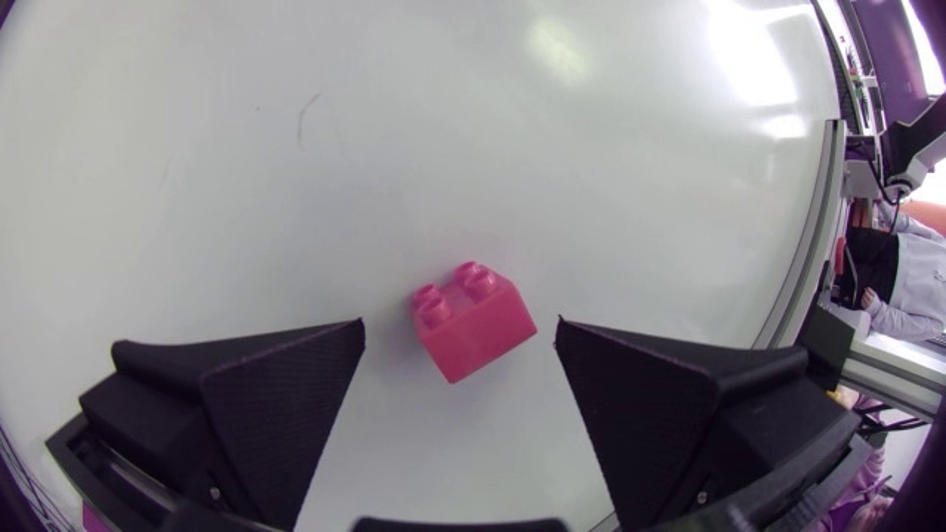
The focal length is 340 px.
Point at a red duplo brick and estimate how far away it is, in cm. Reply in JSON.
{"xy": [473, 321], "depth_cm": 10.1}
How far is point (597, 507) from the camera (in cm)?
17.9
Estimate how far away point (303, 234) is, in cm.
11.3
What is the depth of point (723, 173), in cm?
16.3
